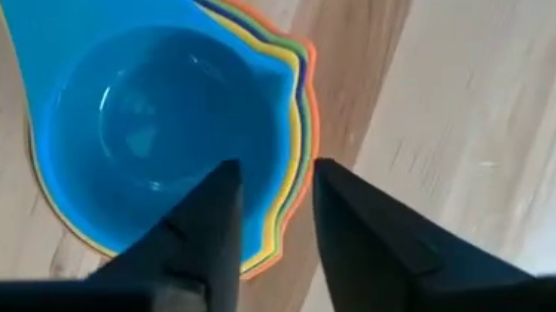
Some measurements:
Query: Operator question: is the teal cup at pixel (141, 125) to the gripper's left in this view? Return JSON.
Result: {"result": true}
Query: I want to know how far the teal cup at pixel (141, 125) is from the camera. I need it in centimetres. Return JSON.
Result: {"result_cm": 14}
